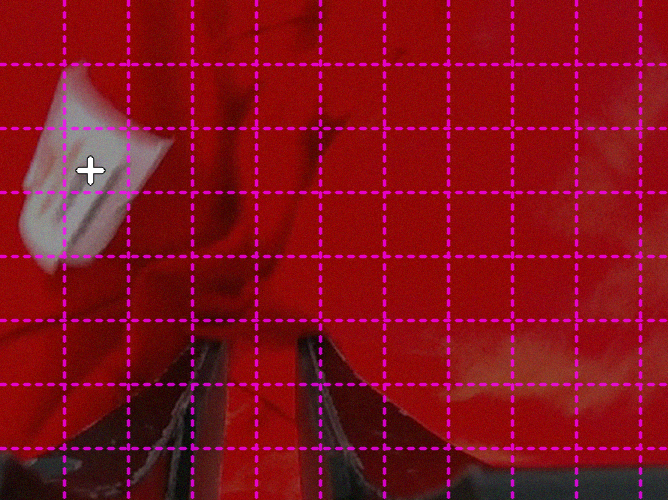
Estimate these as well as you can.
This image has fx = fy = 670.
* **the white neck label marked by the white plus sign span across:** 0.019 m.
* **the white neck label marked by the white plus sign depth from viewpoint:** 0.115 m.
